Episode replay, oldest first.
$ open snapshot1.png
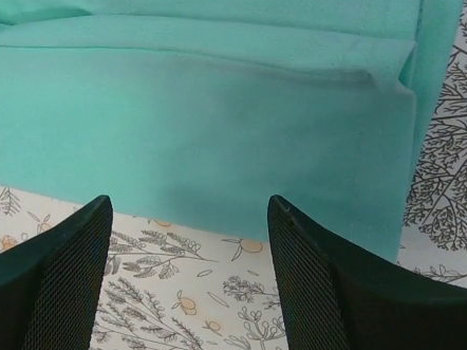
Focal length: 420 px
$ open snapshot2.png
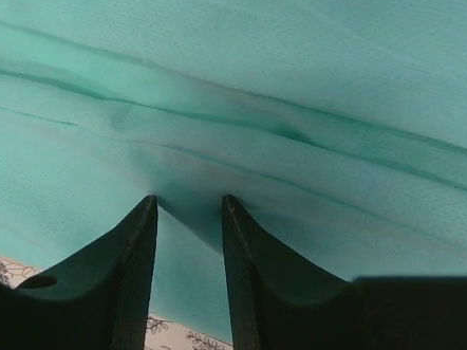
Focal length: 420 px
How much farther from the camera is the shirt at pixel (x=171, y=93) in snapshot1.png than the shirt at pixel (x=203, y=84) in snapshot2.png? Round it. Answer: 0.04 meters
